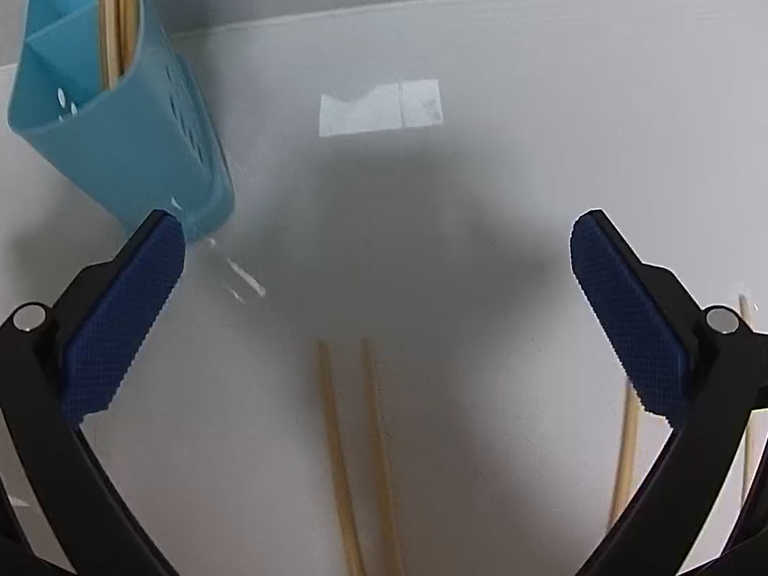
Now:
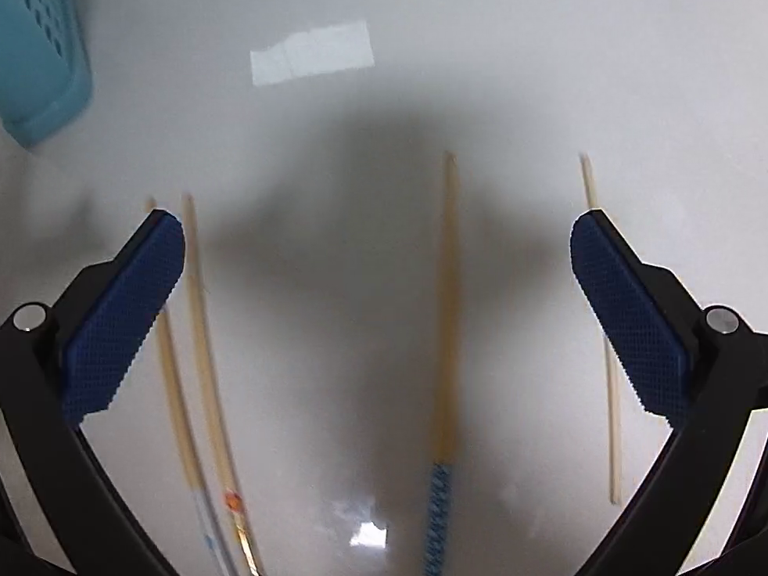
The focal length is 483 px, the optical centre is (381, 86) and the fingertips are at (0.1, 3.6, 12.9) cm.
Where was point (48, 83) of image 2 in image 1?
[186, 197]
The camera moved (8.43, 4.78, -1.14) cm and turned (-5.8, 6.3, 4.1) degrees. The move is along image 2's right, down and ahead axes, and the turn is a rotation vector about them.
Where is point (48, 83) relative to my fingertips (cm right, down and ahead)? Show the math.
Match in image 1: (186, 197)
Lens distortion: too large to triangulate
Depth by eye ≈ 26.0 cm
Right of the camera ≈ -21.7 cm
Down from the camera ≈ -0.2 cm
Offset = (right, down, depth) − fingertips = (-21.7, -0.2, 26.0) − (0.1, 3.6, 12.9) = (-21.8, -3.8, 13.1) cm
Between the fingers? no
